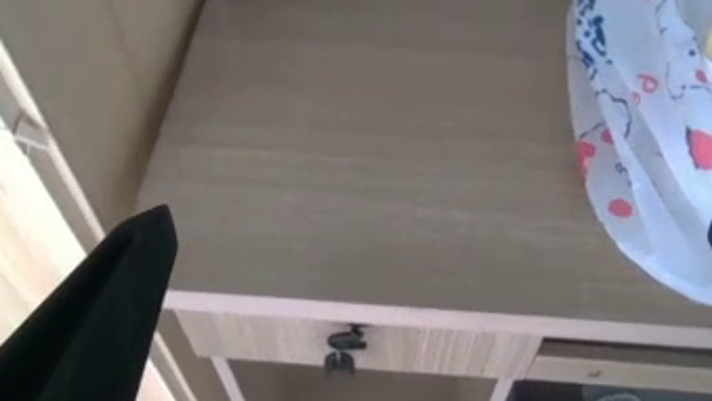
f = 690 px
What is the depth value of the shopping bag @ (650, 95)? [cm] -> approx. 46.4 centimetres
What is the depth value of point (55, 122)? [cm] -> approx. 45.0 centimetres
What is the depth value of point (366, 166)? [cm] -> approx. 54.4 centimetres
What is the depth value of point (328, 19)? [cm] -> approx. 65.2 centimetres
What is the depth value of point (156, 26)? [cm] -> approx. 58.3 centimetres
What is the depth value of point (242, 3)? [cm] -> approx. 66.7 centimetres
